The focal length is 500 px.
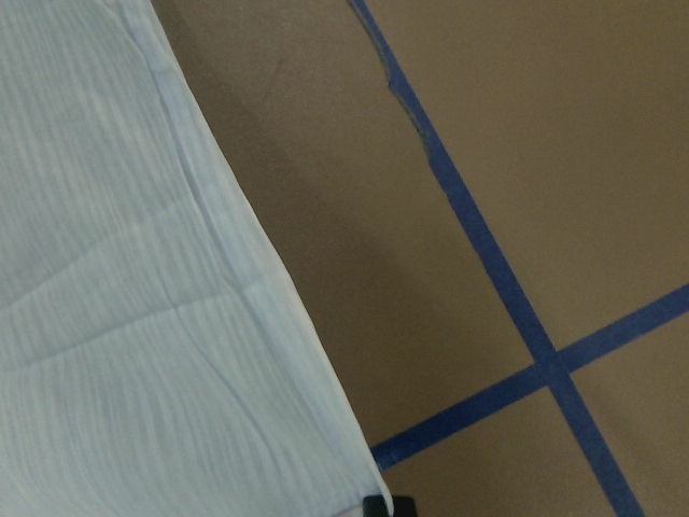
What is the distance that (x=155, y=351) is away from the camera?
0.199 metres

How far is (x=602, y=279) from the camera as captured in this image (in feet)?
0.703

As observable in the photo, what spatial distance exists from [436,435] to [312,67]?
17.3cm

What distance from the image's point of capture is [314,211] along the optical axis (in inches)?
8.75

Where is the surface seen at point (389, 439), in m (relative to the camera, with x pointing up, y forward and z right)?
(-0.076, 0.207, 0.018)

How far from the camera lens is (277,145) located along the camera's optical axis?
22.7cm

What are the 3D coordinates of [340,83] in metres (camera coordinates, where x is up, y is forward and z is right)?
(0.080, 0.231, -0.002)

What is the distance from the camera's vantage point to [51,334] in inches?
7.93

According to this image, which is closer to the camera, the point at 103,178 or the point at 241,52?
the point at 103,178

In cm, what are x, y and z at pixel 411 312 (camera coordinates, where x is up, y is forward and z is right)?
(-2.4, 21.5, 2.8)

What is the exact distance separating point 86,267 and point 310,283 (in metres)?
0.092

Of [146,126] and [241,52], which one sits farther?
[241,52]

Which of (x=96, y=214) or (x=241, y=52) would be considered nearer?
(x=96, y=214)

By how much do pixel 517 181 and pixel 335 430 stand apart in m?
0.132

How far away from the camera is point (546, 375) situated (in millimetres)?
209

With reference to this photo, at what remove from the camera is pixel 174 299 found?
200mm

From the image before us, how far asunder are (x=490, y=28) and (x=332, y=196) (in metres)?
0.109

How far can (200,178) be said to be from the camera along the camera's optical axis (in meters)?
0.205

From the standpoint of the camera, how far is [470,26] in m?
0.233

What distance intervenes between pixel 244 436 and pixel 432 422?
0.077m

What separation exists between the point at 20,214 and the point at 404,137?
169 mm
